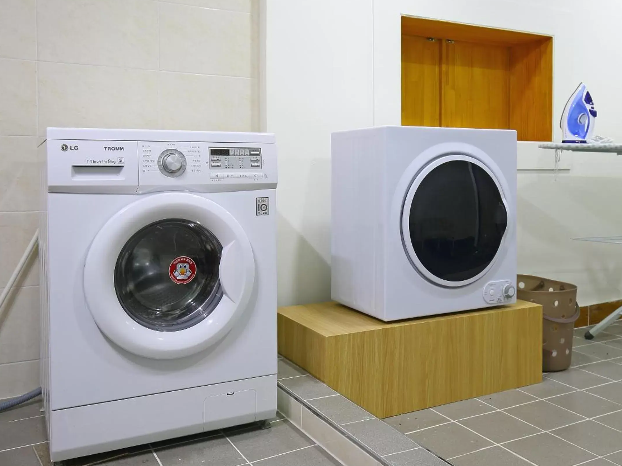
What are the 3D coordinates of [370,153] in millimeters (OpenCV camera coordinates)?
(206, -275, 2136)

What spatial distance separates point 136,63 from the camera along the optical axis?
238 cm

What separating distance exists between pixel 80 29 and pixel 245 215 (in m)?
1.03

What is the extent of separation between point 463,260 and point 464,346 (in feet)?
1.01

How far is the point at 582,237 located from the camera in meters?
3.30

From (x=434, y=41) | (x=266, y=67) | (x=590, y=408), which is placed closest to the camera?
(x=590, y=408)

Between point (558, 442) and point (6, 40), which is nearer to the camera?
point (558, 442)

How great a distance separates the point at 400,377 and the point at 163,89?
140 centimetres

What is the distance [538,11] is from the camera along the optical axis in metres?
3.09

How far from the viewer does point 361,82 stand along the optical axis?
2671 mm

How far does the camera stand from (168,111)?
2437 millimetres

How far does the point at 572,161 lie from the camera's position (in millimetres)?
3231

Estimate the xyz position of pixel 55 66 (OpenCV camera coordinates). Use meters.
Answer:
(-0.91, -0.59, 2.26)

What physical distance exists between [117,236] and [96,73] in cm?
93

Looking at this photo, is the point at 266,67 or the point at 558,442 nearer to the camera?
the point at 558,442

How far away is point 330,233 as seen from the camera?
2659mm

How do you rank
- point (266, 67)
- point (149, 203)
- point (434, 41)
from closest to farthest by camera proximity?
point (149, 203)
point (266, 67)
point (434, 41)

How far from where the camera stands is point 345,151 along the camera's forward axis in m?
2.29

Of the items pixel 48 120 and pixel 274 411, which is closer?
pixel 274 411

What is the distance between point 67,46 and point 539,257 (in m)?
2.37

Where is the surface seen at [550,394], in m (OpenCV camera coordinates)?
(0.88, 0.59, 2.23)

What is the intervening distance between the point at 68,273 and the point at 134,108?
0.93m

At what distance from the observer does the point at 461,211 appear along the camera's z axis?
2199 millimetres
